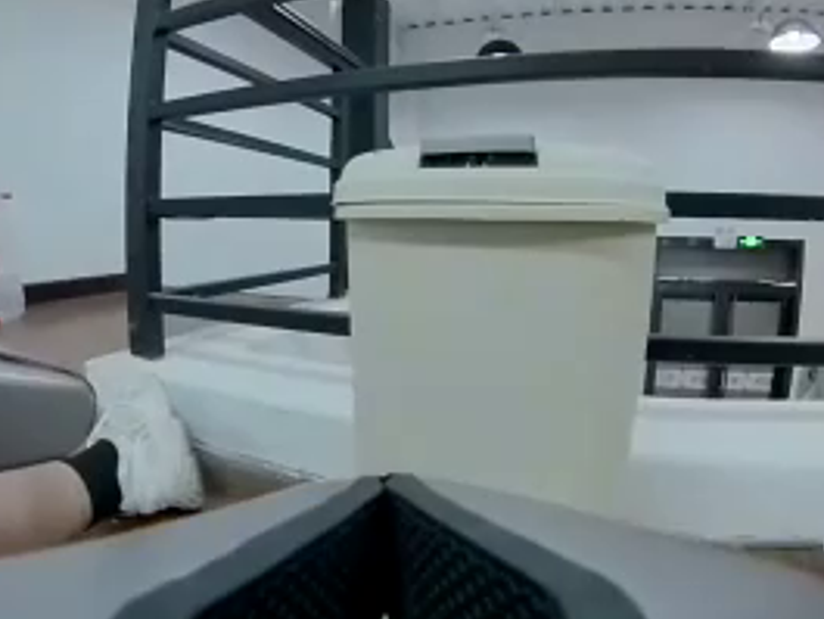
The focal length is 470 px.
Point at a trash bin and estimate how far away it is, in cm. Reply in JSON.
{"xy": [495, 253], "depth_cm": 25.2}
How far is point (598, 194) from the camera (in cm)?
22.9
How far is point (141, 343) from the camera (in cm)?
83.9
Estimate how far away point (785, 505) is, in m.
0.401
